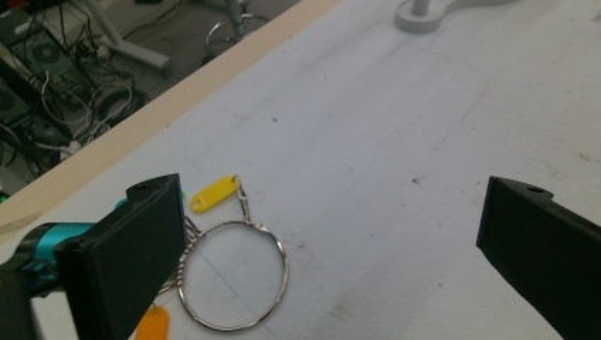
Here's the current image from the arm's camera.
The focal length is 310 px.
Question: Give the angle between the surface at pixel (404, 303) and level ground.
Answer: ~0 degrees.

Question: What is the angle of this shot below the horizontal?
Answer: ~55 degrees.

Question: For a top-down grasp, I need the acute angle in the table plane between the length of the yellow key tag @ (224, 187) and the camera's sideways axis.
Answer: ~34 degrees.

